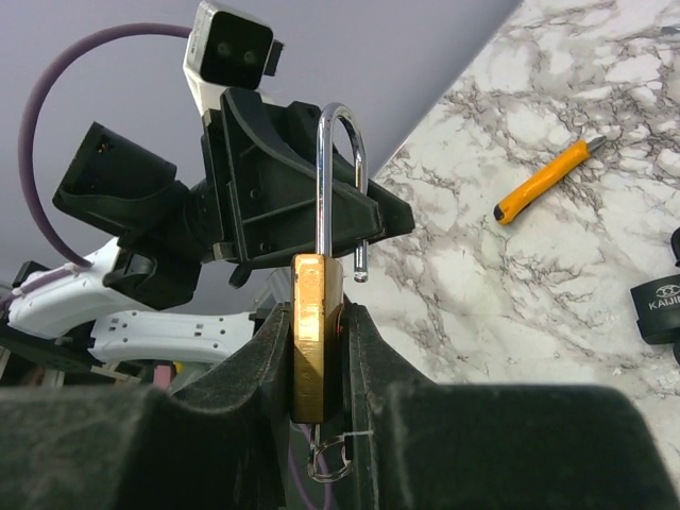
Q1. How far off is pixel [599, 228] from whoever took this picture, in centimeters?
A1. ~42.7 cm

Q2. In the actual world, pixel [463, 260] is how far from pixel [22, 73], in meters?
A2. ~0.612 m

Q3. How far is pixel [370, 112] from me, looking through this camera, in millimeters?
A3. ~726 mm

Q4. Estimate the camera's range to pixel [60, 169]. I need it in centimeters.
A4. ~59.5 cm

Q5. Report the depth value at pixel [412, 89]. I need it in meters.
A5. ~0.733 m

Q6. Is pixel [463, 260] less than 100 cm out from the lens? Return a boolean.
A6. true

